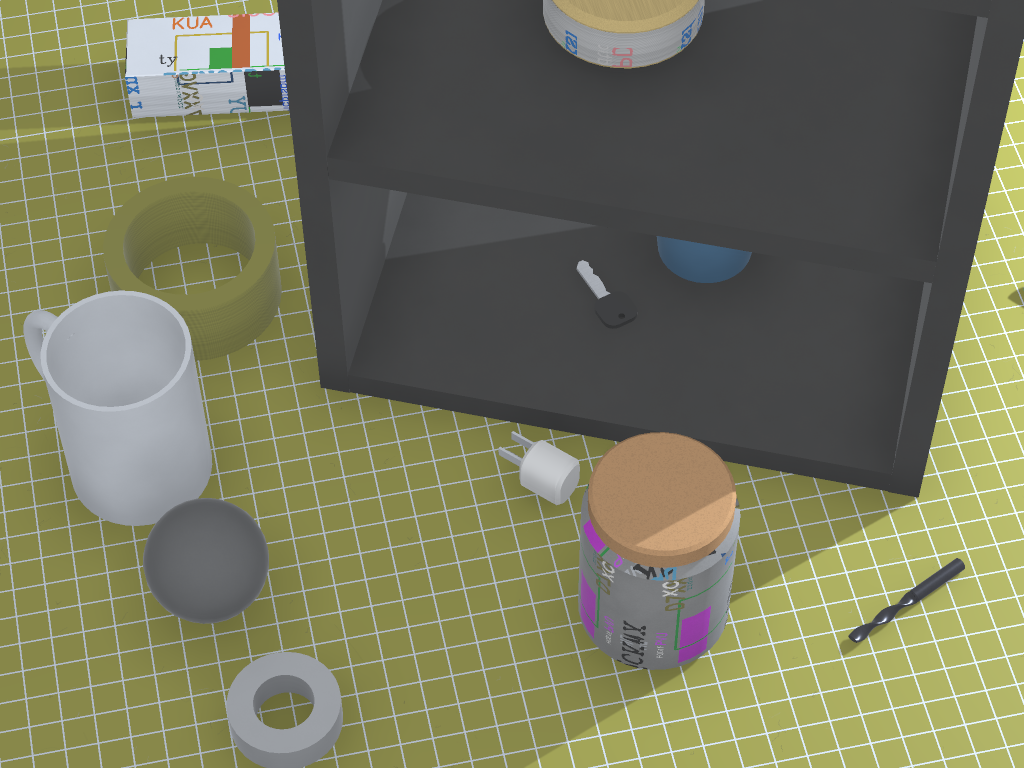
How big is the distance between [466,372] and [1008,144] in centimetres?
38.0

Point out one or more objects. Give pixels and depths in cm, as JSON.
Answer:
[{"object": "plug", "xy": [545, 469], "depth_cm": 139.6}]

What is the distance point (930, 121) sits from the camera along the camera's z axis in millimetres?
1306

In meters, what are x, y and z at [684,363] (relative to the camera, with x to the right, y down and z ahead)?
(0.098, -0.012, 1.450)

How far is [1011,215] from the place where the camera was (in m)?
1.535

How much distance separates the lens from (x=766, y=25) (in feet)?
4.415

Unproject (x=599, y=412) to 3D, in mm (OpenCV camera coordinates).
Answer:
(49, 16, 1431)

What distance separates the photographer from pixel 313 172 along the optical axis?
130.5 cm

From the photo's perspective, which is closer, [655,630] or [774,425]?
[655,630]

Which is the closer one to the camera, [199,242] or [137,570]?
[137,570]

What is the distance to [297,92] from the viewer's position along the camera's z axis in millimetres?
1257

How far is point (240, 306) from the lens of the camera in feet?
4.757

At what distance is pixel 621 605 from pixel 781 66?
0.960 ft

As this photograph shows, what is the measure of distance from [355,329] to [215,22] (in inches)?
9.94

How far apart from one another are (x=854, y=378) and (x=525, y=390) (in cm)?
18.7

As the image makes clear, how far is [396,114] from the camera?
1310 mm

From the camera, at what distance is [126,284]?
1.446 m

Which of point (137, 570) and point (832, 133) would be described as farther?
point (137, 570)
